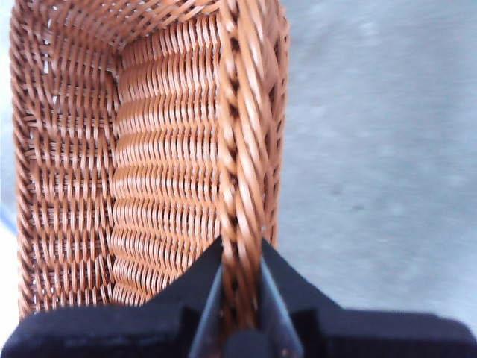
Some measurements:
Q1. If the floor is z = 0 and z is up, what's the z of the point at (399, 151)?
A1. Approx. 0.000 metres

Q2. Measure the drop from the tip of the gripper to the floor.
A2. Approx. 0.205 metres

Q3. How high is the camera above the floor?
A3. Approx. 0.334 metres

